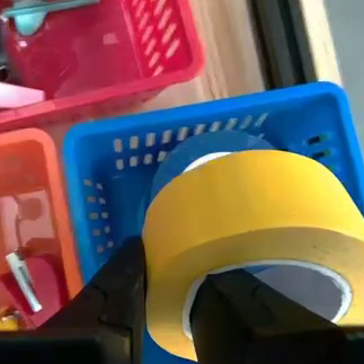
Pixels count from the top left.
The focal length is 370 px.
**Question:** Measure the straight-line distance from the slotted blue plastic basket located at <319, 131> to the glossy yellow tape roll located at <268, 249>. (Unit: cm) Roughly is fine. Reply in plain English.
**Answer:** The straight-line distance between the slotted blue plastic basket located at <319, 131> and the glossy yellow tape roll located at <268, 249> is 10 centimetres.

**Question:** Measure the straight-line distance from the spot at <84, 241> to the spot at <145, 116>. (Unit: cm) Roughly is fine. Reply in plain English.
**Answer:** The straight-line distance between the spot at <84, 241> and the spot at <145, 116> is 5 centimetres.

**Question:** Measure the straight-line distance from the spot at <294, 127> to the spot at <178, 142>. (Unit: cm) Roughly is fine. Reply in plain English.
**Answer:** The straight-line distance between the spot at <294, 127> and the spot at <178, 142> is 5 centimetres.

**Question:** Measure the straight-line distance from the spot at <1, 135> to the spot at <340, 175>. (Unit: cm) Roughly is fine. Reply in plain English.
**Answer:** The straight-line distance between the spot at <1, 135> and the spot at <340, 175> is 13 centimetres.

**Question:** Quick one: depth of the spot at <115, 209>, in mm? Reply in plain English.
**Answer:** Along the camera's viewing axis, the spot at <115, 209> is 179 millimetres out.

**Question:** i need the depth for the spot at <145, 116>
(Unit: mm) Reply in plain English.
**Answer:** From where the picture was taken, the spot at <145, 116> is about 139 millimetres away.

